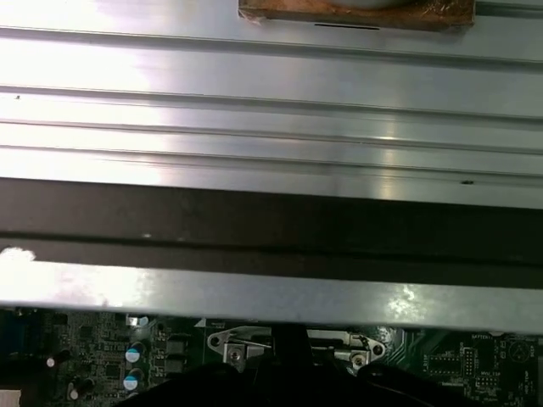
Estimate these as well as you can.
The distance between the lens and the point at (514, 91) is 23.2 cm.
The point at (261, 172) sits 23.0 cm from the camera.
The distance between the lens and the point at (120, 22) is 22.7 cm.
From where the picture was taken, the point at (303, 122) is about 23.1 cm away.
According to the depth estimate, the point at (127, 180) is 22.9 cm from the camera.
